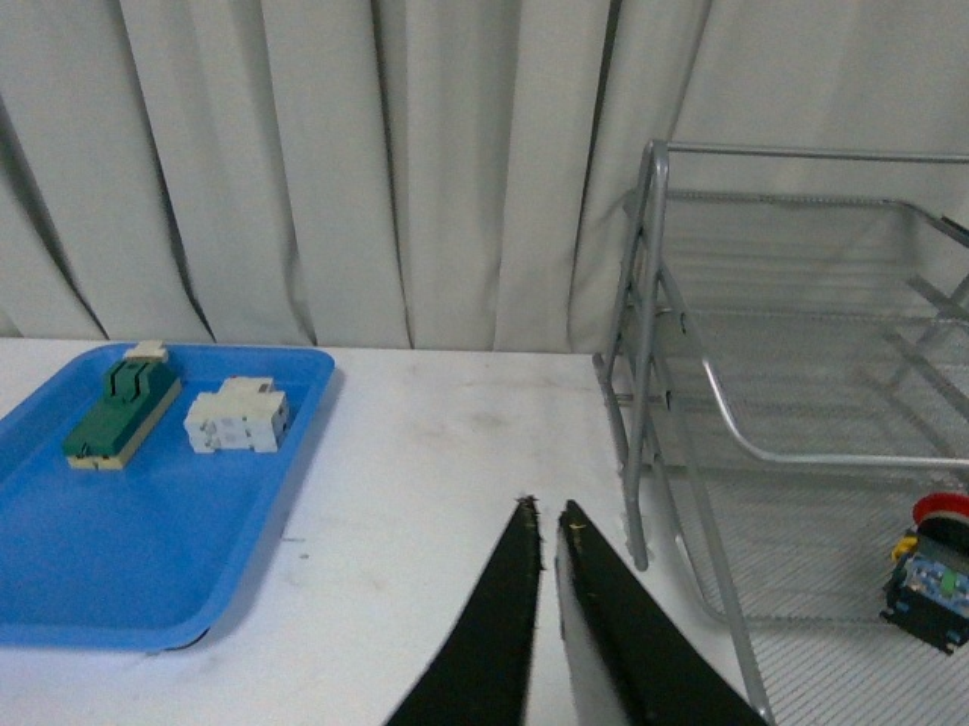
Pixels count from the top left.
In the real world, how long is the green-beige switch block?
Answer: 12.8 centimetres.
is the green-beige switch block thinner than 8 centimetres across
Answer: Yes.
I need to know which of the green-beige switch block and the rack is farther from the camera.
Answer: The green-beige switch block.
